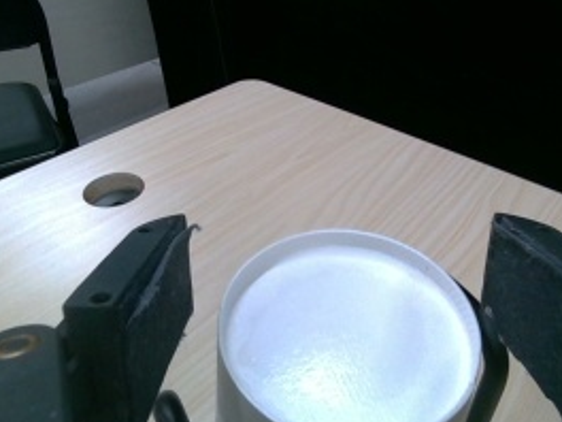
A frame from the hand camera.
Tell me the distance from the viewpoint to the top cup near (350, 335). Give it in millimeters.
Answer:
around 105 mm
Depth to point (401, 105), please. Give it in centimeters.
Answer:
around 111.3 cm
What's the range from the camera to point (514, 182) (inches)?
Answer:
around 15.9 in
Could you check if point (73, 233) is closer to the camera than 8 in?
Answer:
no
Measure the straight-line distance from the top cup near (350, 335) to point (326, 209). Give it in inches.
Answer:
around 10.6 in
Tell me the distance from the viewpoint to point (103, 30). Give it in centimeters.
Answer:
around 149.2 cm
